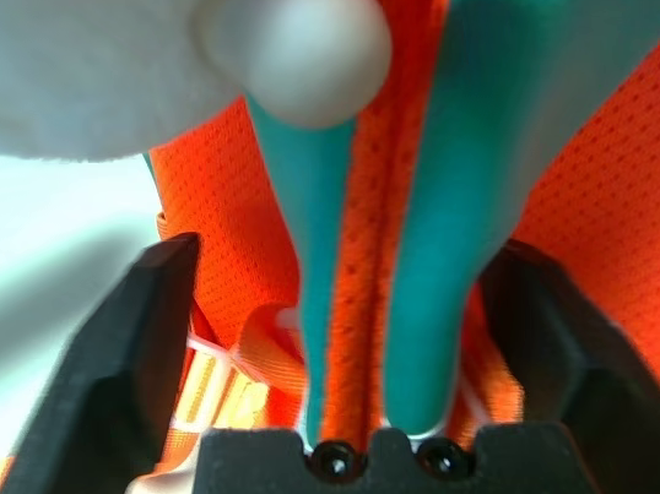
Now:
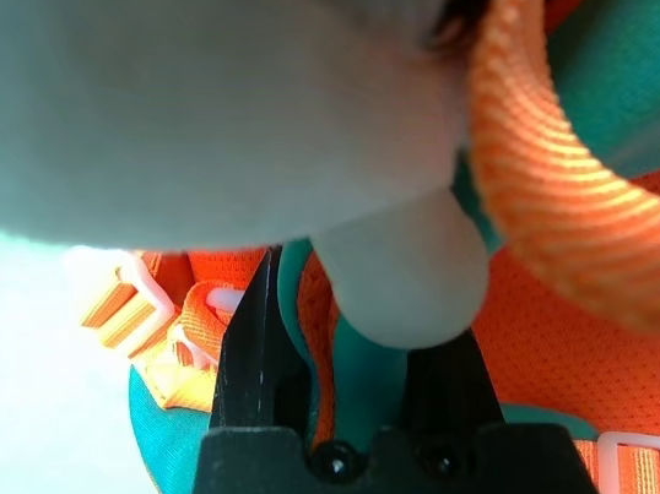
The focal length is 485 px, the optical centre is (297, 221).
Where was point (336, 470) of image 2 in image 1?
on the gripper
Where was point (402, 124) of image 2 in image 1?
out of view
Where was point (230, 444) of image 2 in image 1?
on the gripper
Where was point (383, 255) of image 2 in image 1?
out of view
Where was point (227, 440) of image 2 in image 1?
on the gripper
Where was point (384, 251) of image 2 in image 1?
out of view
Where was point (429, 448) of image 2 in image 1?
on the gripper
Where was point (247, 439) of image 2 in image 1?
on the gripper
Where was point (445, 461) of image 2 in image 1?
on the gripper
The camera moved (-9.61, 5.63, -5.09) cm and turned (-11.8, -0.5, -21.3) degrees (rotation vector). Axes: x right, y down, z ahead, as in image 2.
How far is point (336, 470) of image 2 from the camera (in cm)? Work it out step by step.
Match in image 1: it moves with the camera, so can't triangulate
Depth by eye: about 6.3 cm
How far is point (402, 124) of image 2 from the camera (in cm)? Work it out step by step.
Match in image 1: out of view, so can't triangulate
Depth by eye: about 6.0 cm
